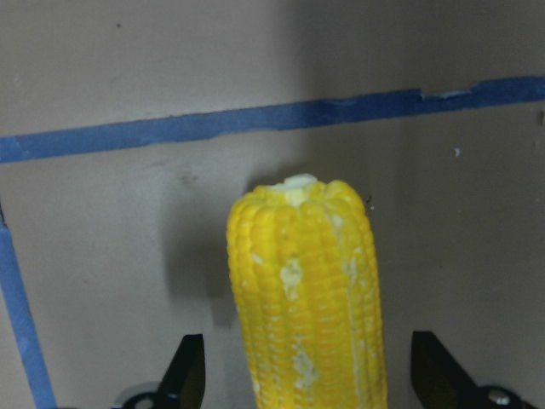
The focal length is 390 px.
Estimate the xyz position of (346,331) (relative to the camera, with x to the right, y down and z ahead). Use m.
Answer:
(0.023, 0.041, 0.127)

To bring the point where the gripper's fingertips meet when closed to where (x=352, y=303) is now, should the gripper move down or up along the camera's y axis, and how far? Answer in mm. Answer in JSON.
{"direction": "up", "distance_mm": 26}

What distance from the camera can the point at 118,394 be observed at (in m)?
0.187

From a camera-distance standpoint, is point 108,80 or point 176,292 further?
point 176,292

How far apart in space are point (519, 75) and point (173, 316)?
0.178 m

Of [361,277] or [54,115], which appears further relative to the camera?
[54,115]

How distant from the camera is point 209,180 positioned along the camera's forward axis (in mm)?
164

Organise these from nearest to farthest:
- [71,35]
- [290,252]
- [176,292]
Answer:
1. [290,252]
2. [71,35]
3. [176,292]

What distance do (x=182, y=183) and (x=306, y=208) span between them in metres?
0.064

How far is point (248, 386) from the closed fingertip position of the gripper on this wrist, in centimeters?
4.7

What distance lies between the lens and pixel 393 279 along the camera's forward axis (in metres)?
0.177

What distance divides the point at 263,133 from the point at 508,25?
0.105m

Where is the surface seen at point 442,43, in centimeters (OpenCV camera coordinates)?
(6.5, -6.3, 15.4)

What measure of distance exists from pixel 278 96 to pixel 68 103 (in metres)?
0.083

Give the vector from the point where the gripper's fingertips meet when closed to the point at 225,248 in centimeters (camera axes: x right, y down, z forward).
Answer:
(-3.4, -3.9, 1.1)

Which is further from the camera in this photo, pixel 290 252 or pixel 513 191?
pixel 513 191

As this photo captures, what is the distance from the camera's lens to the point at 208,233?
0.170 meters

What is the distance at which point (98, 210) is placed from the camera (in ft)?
0.544

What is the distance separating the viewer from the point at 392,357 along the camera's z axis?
0.613ft

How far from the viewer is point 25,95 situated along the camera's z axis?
15.4cm

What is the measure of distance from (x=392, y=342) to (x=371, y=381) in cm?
5.4

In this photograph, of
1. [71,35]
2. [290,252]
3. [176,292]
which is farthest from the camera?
[176,292]

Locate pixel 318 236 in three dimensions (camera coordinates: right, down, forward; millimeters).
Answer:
(13, 10, 121)

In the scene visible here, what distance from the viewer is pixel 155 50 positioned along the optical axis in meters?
0.152

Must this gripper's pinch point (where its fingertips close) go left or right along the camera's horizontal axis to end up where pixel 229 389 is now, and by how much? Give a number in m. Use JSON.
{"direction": "left", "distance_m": 0.034}

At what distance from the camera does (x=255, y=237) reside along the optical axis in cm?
12.4

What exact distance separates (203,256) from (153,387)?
0.234 feet
